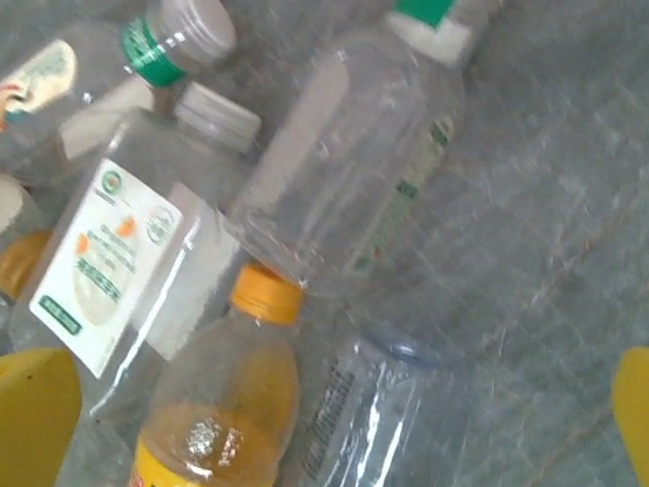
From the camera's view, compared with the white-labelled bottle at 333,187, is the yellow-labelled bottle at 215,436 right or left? left
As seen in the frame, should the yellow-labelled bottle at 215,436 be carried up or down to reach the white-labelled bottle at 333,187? up
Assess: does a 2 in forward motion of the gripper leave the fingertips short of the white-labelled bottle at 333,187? yep
